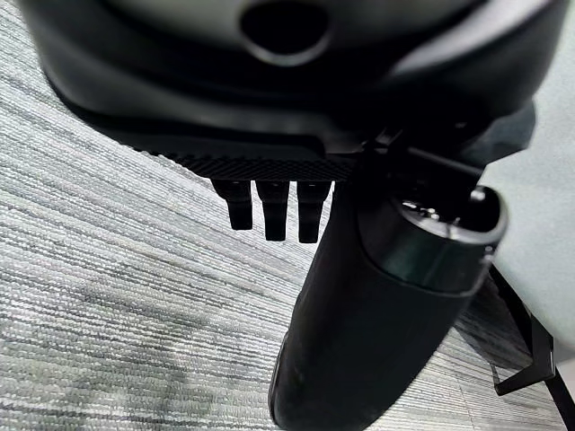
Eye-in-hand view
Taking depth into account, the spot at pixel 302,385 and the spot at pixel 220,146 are 6.9 centimeters apart.
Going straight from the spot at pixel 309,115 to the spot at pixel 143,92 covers 3.1 centimeters.
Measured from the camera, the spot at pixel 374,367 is 6.7 centimeters away.
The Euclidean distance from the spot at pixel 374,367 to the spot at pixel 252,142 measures 6.2 centimeters.
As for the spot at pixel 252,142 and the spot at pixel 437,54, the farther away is the spot at pixel 252,142.
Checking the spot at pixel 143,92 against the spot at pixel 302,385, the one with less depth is the spot at pixel 143,92.
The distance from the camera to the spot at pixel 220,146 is 6.7 centimeters.
